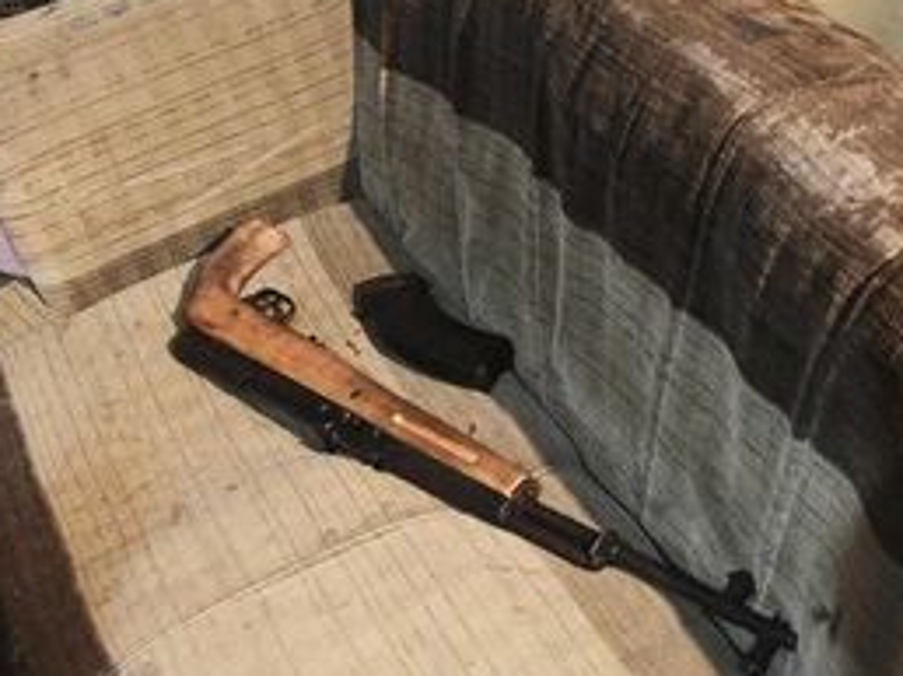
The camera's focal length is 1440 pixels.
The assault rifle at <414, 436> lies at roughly 146 cm from the camera.
